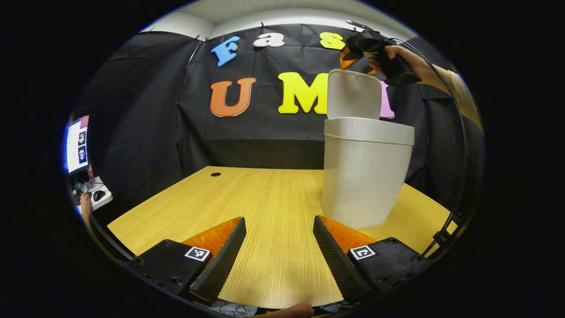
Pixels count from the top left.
The 3D distance between the square black-and-white marker at pixel (197, 254) and point (290, 165) comes to twenty-seven inches.
Seen from the camera, point (306, 70) lies at a depth of twenty-five inches.
Point (290, 165) appears at a camera distance of twenty-nine inches.
Out of the square black-and-white marker at pixel (197, 254) and point (292, 80), closest to the camera is the square black-and-white marker at pixel (197, 254).
Looking through the camera, point (332, 185) is about twelve inches away.
Measured in 3D, the distance from point (314, 112) to point (292, 80) is ten inches.
